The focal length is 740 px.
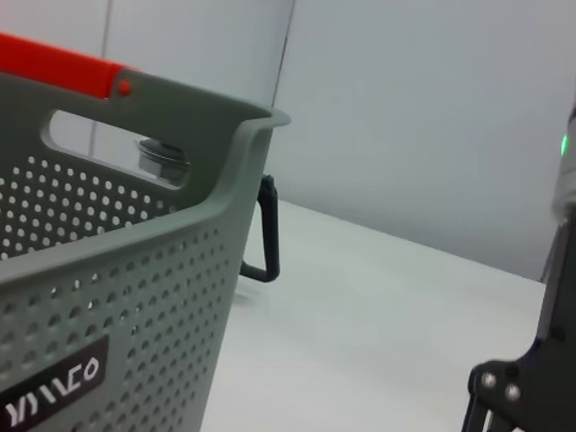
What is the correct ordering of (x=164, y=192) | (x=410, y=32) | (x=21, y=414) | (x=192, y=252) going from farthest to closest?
(x=410, y=32) → (x=164, y=192) → (x=192, y=252) → (x=21, y=414)

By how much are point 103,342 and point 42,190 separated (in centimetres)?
23.2

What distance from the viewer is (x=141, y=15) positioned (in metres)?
0.680

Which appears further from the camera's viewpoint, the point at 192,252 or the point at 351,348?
the point at 351,348

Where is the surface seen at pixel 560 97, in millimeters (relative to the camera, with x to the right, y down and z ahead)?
(313, -137, 885)

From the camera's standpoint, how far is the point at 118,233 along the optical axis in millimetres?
265

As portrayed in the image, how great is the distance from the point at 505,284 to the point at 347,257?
178 mm

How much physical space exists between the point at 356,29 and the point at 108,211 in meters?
0.571

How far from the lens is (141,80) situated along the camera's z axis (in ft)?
1.472

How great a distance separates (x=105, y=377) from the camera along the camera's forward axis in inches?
11.46

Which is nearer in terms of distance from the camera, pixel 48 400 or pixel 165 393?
pixel 48 400

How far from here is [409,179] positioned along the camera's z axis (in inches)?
38.00

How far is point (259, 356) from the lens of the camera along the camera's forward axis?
55.1 centimetres

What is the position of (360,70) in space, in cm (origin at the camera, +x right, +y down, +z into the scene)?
(9.2, -18.6, 95.8)

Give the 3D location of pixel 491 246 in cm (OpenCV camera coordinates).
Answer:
(25.1, 3.8, 94.9)

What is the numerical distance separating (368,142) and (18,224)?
1.863ft

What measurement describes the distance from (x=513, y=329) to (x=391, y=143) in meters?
0.327

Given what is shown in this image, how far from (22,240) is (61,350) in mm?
259

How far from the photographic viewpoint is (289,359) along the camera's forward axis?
0.557 meters

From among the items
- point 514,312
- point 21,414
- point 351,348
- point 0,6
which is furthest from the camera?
point 514,312

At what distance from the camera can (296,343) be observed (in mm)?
585

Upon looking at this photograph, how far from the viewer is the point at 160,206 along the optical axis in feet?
1.494

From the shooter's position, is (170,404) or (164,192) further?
(164,192)
